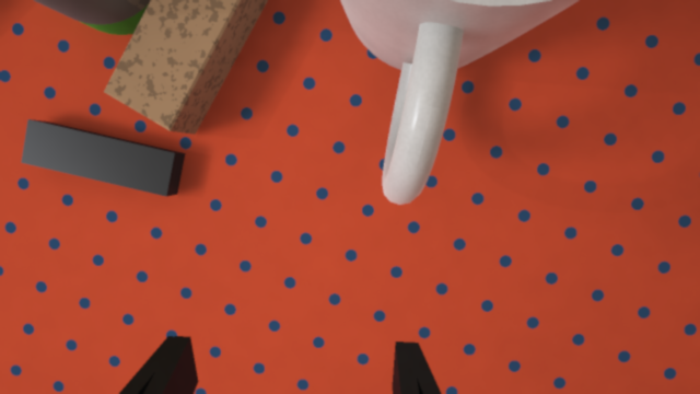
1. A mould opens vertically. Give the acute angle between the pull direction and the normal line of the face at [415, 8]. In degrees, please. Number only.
88
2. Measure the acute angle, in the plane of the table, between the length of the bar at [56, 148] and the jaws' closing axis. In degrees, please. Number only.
12
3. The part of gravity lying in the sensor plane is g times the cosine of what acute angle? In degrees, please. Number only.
84
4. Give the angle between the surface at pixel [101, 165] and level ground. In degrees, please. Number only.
0
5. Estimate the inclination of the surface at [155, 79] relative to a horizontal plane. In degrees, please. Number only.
0
